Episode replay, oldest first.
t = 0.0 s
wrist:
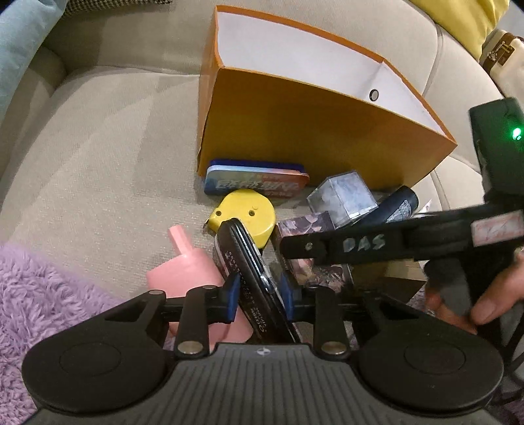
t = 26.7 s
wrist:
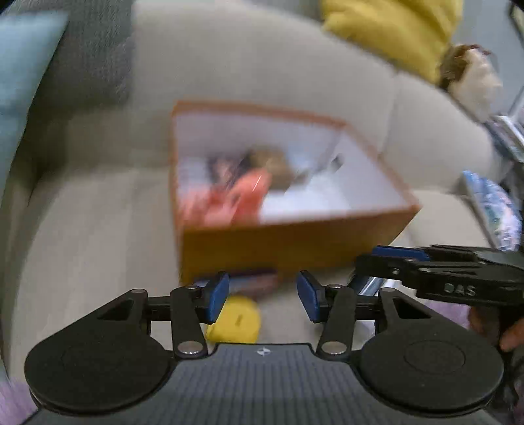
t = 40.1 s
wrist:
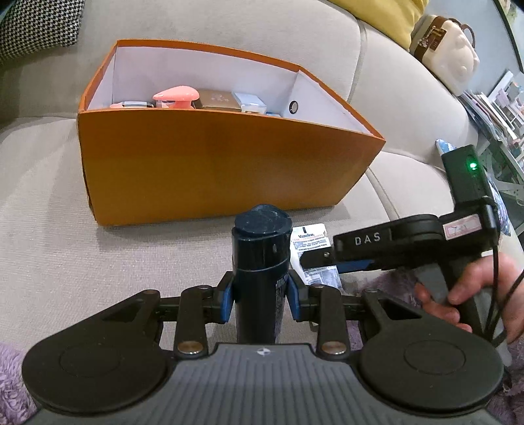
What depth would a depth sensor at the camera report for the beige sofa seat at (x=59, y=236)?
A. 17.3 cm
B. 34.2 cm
A
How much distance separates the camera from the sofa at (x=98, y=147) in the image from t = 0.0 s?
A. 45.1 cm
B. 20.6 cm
B
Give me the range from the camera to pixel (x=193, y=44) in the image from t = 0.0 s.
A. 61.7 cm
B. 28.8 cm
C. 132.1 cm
B
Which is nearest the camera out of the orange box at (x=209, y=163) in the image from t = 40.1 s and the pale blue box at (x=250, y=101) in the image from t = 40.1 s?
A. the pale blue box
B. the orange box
B
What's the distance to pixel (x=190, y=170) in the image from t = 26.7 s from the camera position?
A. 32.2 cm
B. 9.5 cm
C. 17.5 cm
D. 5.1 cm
A
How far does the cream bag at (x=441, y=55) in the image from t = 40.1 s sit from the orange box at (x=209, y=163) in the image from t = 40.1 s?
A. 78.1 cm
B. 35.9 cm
A
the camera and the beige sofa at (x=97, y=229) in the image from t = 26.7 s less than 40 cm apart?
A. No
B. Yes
B
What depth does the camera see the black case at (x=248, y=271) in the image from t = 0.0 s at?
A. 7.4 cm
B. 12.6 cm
B
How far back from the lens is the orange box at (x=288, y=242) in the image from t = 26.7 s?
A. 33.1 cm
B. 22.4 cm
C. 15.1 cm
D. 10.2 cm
B
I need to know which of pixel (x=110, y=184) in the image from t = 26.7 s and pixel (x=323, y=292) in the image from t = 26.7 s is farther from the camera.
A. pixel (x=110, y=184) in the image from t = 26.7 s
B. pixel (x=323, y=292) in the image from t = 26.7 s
A
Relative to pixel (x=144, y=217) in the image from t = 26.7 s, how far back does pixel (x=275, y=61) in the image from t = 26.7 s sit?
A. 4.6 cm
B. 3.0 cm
A
